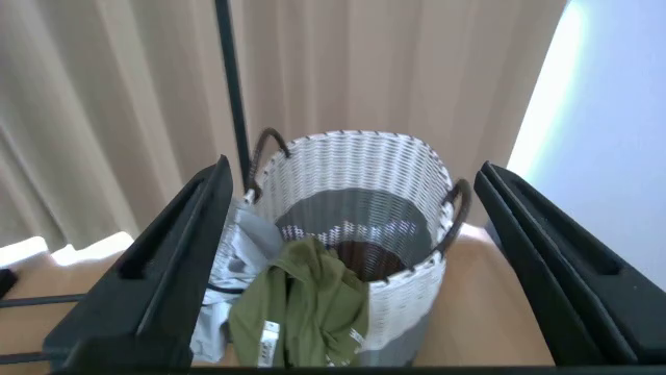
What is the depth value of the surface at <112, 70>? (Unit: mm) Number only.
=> 688
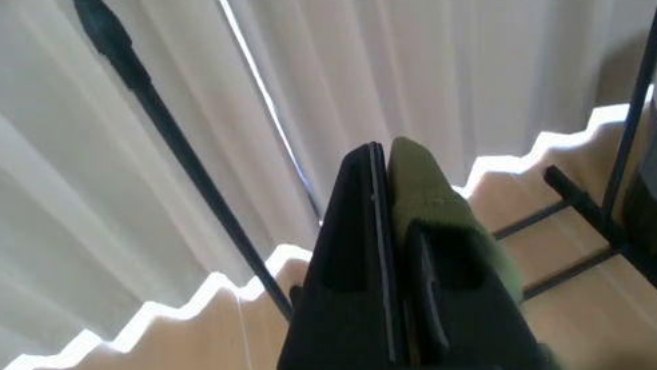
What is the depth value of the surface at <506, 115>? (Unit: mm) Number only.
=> 951
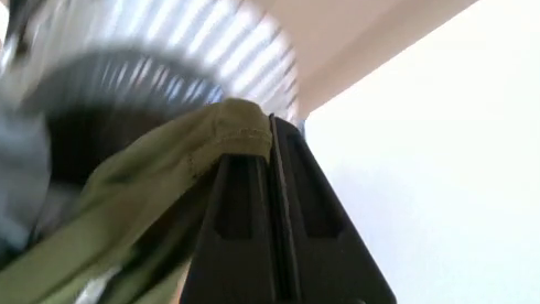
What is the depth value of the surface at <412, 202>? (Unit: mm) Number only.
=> 784
